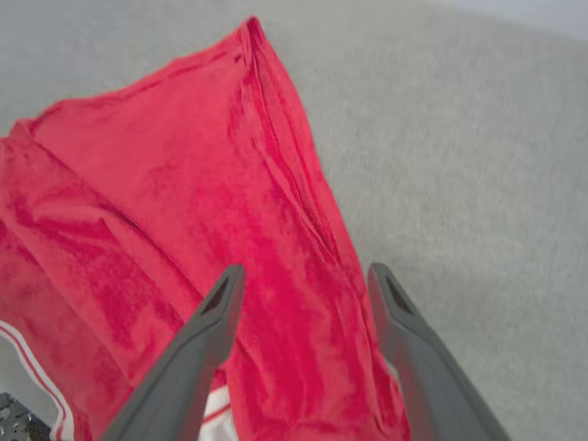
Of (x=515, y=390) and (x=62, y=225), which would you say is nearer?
(x=515, y=390)

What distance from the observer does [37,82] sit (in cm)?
30.1

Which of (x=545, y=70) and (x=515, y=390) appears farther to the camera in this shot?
(x=545, y=70)

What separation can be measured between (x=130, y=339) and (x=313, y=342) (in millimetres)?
119

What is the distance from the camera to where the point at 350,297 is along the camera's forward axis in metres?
0.190

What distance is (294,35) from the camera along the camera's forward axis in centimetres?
26.4

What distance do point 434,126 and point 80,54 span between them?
13.67 inches

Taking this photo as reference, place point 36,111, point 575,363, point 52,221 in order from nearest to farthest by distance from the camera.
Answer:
point 575,363
point 52,221
point 36,111

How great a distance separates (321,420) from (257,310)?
75 millimetres

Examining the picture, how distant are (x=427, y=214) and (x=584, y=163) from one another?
0.120 m

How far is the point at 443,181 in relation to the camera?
20.9cm

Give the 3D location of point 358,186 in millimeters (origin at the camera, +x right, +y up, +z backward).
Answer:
(46, 24, -215)

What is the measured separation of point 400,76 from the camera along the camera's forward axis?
0.780ft

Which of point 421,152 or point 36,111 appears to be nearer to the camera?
point 421,152

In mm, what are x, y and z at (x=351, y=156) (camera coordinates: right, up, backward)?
(43, 47, -222)

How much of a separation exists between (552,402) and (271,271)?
0.186 meters

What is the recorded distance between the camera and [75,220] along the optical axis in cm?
22.6

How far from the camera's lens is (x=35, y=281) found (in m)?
0.214

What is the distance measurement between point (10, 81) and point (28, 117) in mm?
64

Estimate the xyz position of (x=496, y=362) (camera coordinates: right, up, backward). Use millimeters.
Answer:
(122, -86, -177)

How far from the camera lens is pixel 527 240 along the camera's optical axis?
192mm

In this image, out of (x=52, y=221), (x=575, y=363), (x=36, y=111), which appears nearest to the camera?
(x=575, y=363)

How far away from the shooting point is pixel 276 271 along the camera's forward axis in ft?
0.671
